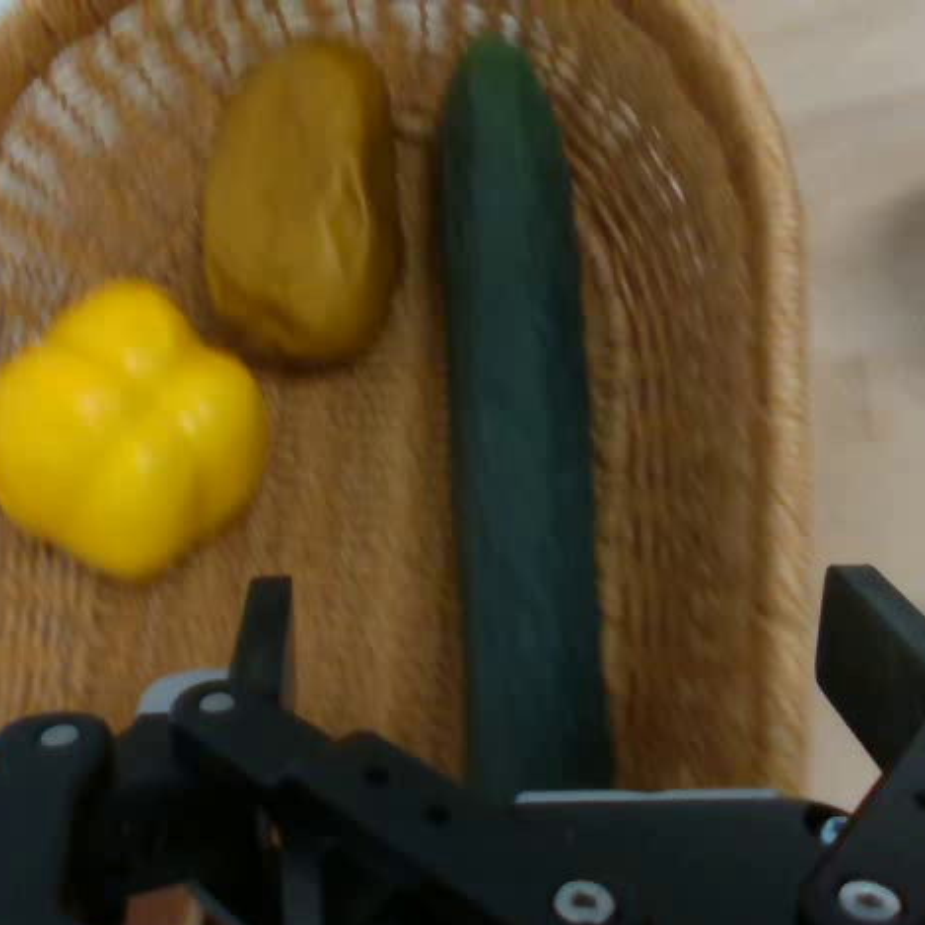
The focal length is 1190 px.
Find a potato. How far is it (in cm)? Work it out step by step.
Position in the image: (300, 204)
Edges: (301, 40), (301, 365)
Apparent span = 365 − 40 = 325 px
True span ≈ 9.6 cm
Depth = focal length × true span / apparent span = 1190 × 9.6 / 325 = 35.2 cm
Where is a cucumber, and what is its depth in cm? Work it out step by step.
Position in the image: (519, 454)
Edges: (451, 419), (589, 412)
Apparent span = √((589 − 451)² + (419 − 412)²) = 138 px
True span ≈ 3.6 cm
Depth = focal length × true span / apparent span = 1190 × 3.6 / 138 = 31.0 cm
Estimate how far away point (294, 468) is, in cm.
37.9
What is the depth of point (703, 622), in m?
0.296
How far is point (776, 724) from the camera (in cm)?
25.0
